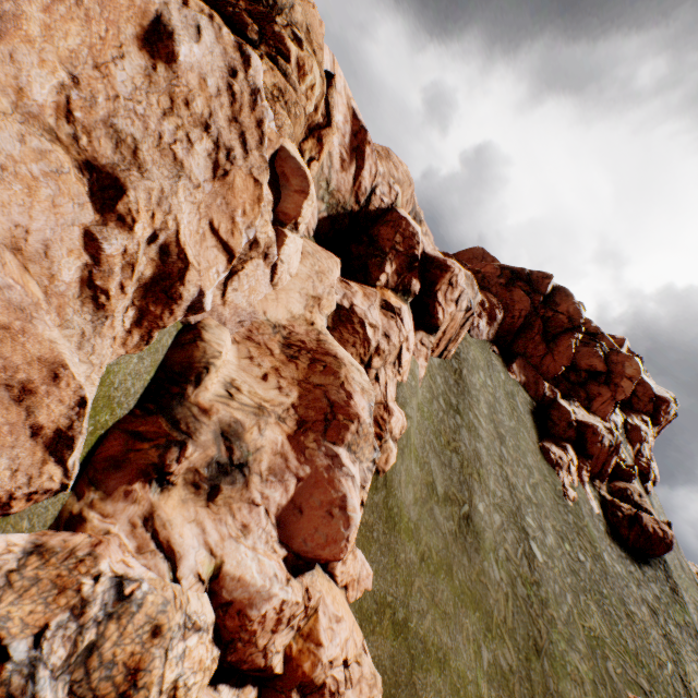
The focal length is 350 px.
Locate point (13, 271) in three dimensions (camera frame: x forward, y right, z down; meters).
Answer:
(4.78, -4.59, -1.07)

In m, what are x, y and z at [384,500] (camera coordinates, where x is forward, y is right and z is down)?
(15.05, 1.53, 6.51)

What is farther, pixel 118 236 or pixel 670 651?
pixel 670 651

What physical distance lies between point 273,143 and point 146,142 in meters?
6.31

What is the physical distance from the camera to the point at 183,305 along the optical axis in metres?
6.96

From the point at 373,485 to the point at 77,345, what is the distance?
12.1 meters

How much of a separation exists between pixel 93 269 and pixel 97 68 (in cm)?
283

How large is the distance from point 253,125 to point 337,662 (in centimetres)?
1371

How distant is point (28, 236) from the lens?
479cm

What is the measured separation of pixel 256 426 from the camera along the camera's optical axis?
8.88 m

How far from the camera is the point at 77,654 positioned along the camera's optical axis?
5.07 m

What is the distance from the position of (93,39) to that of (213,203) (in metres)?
2.61

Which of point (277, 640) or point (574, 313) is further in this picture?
point (574, 313)

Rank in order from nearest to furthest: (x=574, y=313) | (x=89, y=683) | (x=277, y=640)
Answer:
1. (x=89, y=683)
2. (x=277, y=640)
3. (x=574, y=313)

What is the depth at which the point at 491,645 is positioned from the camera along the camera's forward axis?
17578 mm

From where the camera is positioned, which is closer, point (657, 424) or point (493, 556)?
point (493, 556)

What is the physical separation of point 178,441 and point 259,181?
5641 millimetres

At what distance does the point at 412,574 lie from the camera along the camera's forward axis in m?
15.1

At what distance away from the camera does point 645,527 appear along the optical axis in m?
36.5

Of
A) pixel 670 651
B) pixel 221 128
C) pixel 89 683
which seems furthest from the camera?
pixel 670 651

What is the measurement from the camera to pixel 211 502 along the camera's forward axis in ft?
25.7

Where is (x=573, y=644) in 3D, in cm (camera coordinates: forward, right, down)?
(2202, 1414, 1861)

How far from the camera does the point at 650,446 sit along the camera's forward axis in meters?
58.6
